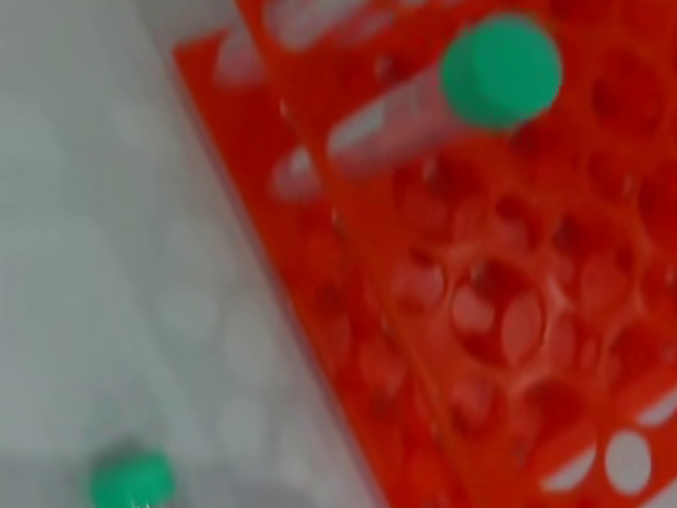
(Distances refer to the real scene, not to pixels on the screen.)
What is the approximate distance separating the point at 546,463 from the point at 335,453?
6.2 cm

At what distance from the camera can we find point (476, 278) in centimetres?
26.7

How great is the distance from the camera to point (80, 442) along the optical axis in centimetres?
25.7

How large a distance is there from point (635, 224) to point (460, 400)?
2.93 inches

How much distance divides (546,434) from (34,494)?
5.36 inches

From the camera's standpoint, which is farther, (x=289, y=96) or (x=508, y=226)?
(x=508, y=226)

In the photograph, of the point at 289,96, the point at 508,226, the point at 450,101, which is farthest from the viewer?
the point at 508,226

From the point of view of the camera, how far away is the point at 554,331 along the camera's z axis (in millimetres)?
274

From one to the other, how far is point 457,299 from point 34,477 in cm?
11.9

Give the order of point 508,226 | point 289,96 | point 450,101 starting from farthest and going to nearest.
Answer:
point 508,226
point 289,96
point 450,101

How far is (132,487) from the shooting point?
9.71 inches

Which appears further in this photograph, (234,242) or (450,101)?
(234,242)

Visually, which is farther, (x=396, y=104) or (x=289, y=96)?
(x=289, y=96)

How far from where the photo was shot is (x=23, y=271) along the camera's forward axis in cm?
25.5

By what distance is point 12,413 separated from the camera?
0.249 meters

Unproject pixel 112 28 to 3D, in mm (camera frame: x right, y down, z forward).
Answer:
(-63, -63, 276)

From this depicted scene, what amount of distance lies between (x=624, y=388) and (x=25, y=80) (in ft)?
0.611

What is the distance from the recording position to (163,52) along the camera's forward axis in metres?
0.282

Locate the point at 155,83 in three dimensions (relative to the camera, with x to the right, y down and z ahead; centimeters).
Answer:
(-5.2, -4.8, 27.9)

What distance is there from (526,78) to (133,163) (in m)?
0.125

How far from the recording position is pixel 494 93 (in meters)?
0.186

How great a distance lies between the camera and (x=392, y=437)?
29.0cm

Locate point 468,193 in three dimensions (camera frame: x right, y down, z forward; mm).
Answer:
(34, -16, 267)
